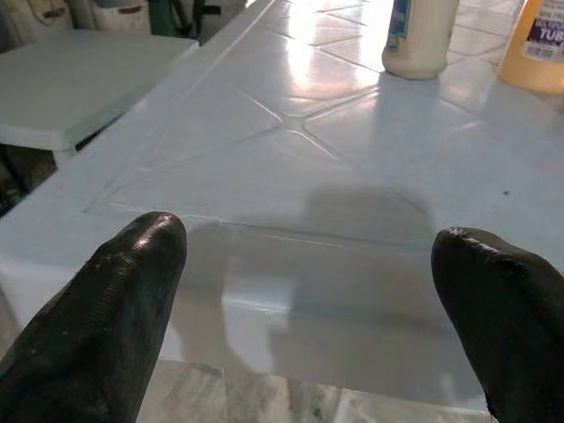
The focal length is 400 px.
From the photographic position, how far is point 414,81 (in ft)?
0.97

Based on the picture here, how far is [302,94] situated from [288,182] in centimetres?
10.9

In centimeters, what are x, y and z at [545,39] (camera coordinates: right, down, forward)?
(17.2, -11.3, 25.8)

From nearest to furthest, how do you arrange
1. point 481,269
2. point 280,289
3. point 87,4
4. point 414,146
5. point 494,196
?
point 481,269, point 280,289, point 494,196, point 414,146, point 87,4

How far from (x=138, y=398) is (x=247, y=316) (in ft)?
0.19

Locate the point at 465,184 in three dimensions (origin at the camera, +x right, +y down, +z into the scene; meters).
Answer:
(0.086, -0.013, 0.185)

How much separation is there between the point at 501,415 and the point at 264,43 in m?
0.36

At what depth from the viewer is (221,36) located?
1.273ft

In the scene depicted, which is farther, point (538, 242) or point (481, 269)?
point (538, 242)

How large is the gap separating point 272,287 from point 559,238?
0.382 ft

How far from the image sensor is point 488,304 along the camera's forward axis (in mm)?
77

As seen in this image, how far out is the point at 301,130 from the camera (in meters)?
0.23

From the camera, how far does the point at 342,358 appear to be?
0.13 meters

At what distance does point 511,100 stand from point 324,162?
6.40 inches

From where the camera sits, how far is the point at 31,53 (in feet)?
3.38

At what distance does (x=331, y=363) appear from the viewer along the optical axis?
133mm

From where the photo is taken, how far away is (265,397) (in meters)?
0.81

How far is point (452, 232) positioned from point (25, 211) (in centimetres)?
16.3

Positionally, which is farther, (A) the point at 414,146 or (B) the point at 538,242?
(A) the point at 414,146

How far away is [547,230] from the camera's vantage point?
0.522 feet

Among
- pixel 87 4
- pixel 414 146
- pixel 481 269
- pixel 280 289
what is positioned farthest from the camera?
pixel 87 4

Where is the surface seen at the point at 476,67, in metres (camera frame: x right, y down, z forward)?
(0.162, -0.120, 0.328)

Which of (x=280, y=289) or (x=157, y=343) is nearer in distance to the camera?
(x=157, y=343)
